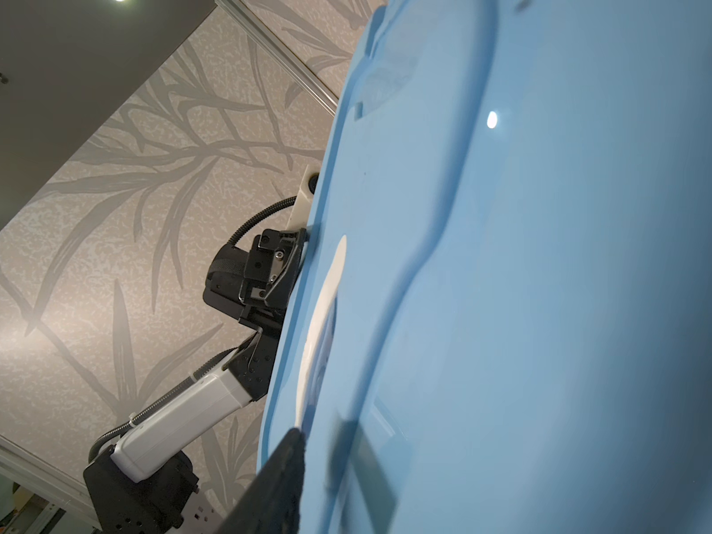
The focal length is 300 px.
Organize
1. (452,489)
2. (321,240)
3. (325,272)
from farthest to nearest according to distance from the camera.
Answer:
(321,240) > (325,272) > (452,489)

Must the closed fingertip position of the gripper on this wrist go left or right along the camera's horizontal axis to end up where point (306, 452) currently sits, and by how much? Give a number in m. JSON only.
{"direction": "left", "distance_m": 0.024}

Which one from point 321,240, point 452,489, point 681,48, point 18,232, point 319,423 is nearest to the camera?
point 681,48

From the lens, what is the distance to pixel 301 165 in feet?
2.593

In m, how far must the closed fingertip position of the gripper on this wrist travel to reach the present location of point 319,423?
0.039

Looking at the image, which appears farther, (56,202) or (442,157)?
(56,202)

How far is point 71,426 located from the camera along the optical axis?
2.302 feet

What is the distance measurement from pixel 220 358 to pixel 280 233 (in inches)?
9.03

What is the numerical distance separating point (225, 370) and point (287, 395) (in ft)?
0.681

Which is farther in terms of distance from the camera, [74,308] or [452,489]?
[74,308]

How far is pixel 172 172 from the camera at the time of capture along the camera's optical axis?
0.735 metres

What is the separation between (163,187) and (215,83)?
26.6cm

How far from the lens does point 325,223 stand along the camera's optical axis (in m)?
0.216

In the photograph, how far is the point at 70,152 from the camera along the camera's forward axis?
26.76 inches

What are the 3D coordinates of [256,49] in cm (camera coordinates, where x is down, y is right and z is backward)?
(-50.8, -24.6, -76.5)

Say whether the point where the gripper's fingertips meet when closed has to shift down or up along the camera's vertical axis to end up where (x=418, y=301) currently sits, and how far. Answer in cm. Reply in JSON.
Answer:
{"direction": "up", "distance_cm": 4.3}

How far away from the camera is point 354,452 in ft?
0.350

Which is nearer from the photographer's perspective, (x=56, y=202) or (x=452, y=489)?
(x=452, y=489)

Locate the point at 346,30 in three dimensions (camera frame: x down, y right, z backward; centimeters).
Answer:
(-41.8, -1.7, -57.0)

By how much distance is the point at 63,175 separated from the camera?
696 mm

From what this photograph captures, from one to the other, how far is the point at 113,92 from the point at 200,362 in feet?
1.975

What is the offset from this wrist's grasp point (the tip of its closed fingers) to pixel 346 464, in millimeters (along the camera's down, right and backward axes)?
(16, -6, -15)

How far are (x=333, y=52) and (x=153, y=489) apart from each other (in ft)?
2.496

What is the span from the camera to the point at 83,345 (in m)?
0.706

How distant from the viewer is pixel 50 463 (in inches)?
27.37

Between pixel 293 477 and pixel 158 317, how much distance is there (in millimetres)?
798

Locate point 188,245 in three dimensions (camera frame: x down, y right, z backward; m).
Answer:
(-0.048, -0.400, -0.744)
